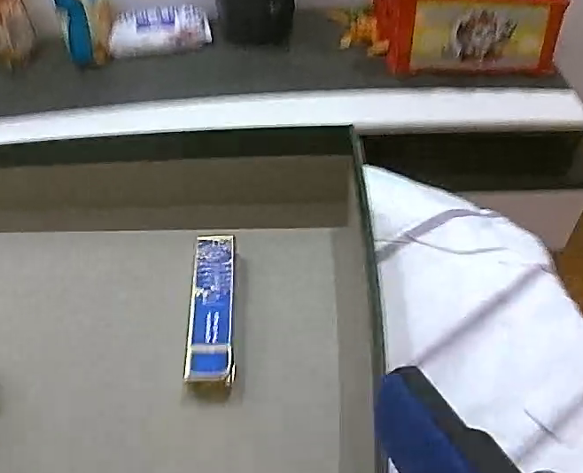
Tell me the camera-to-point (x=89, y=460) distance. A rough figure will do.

It's 22 centimetres away.

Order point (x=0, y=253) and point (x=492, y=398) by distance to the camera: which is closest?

Point (x=492, y=398) is in front.

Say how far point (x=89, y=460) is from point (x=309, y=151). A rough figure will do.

Approximately 18 centimetres.

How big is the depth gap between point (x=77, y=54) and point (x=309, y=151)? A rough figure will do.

That's about 64 centimetres.

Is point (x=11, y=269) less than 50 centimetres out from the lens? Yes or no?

Yes

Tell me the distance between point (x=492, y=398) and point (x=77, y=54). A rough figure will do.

Close to 94 centimetres.

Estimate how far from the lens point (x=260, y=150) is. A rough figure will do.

It's roughly 28 centimetres from the lens.

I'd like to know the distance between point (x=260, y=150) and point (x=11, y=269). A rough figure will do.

My estimate is 16 centimetres.

